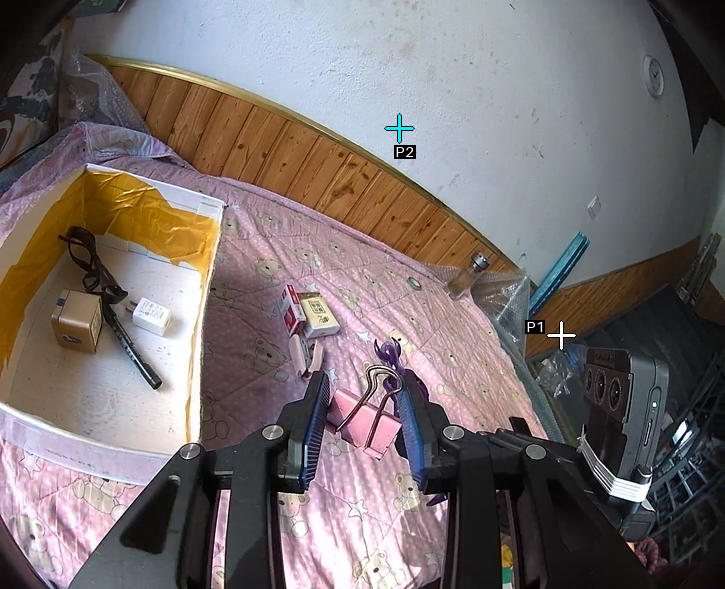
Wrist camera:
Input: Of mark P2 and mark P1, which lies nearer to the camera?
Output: mark P2
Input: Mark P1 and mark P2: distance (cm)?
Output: ~178.4 centimetres
